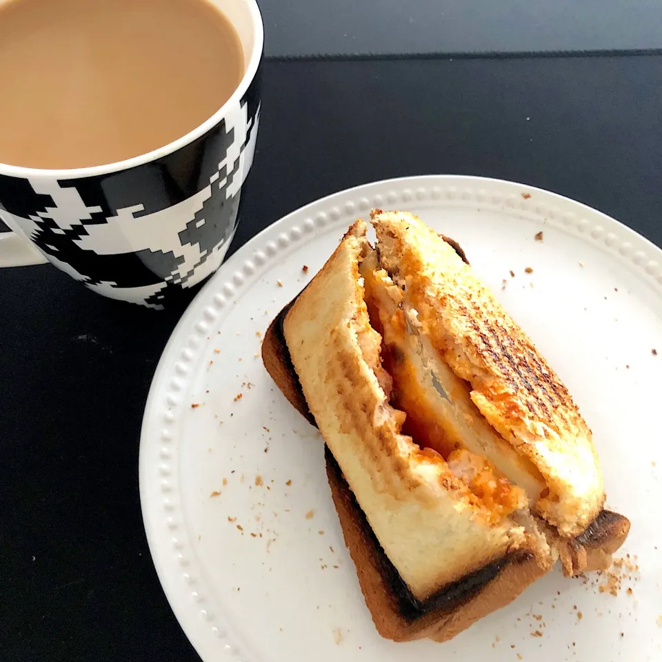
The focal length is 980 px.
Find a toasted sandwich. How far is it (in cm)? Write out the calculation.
Position in the image: (438, 431)
Edge pixels: (348, 231), (514, 596)
Span in pixels = sqrt((514 - 348)^2 + (596 - 231)^2) = 401 px
Physical span ≈ 12.7 cm
Distance from the camera = focal length * physical span / span in pixels = 980 * 12.7 / 401 = 31.0 cm
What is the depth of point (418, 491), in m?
0.292
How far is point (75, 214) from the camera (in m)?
0.290
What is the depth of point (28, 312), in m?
0.381
